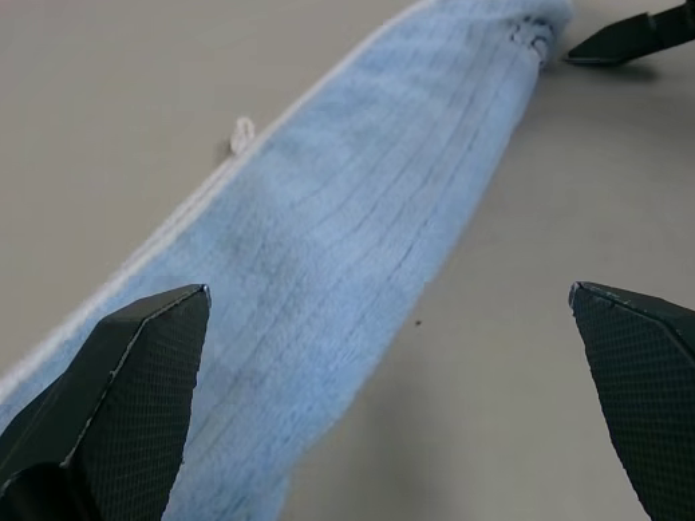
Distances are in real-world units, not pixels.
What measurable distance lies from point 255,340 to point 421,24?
23.0 centimetres

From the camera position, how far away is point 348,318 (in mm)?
172

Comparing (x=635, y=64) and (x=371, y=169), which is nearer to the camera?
(x=371, y=169)

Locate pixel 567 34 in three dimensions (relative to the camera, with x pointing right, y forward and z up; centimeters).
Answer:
(13.2, 31.4, 13.6)

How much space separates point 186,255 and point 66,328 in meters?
0.047

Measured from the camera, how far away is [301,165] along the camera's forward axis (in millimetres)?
225

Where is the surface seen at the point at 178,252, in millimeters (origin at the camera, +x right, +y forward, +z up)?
(-62, 195, 3)

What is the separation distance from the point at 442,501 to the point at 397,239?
0.305 ft

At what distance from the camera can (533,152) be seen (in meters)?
0.241

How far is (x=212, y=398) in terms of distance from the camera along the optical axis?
0.152 metres

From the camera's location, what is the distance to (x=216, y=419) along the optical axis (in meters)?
0.147

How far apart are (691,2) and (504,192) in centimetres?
15.4

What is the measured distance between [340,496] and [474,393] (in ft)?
0.163

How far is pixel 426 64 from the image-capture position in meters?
0.280

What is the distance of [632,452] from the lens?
0.273ft

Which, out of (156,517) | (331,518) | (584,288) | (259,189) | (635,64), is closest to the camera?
(156,517)

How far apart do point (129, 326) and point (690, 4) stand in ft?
1.022

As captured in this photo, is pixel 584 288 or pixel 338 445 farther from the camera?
pixel 338 445

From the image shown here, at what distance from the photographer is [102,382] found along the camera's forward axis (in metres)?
0.065

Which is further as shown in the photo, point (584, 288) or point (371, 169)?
point (371, 169)

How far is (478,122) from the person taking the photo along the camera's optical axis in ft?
0.816

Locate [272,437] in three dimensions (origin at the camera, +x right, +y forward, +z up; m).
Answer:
(-0.021, 0.146, -0.049)

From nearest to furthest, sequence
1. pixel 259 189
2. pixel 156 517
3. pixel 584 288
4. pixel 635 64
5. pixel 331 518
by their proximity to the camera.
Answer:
pixel 156 517, pixel 584 288, pixel 331 518, pixel 259 189, pixel 635 64
